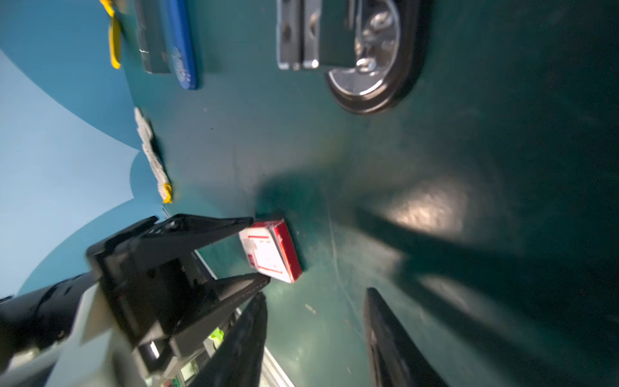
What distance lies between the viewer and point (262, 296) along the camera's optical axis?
0.09 metres

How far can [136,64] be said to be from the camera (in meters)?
0.41

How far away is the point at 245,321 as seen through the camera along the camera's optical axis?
0.07 meters

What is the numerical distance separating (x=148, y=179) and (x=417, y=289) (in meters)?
0.76

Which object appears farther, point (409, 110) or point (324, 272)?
point (324, 272)

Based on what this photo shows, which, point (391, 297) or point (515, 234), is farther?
point (391, 297)

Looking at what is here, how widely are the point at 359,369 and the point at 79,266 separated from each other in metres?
0.79

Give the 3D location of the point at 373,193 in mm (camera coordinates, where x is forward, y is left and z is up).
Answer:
(95, -27, -7)

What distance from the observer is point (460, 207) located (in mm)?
72

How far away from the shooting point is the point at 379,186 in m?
0.09

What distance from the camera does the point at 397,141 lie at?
0.268 ft

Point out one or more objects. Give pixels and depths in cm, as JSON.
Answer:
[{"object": "tilted box", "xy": [271, 255], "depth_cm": 15.5}]

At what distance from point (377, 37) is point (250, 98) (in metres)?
0.10

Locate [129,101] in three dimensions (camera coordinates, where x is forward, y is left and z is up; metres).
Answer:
(0.577, 0.484, 0.190)

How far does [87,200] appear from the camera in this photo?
56.2 cm

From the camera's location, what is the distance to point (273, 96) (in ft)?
0.42

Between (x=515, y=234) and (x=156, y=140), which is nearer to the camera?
(x=515, y=234)

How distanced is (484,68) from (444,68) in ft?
0.03
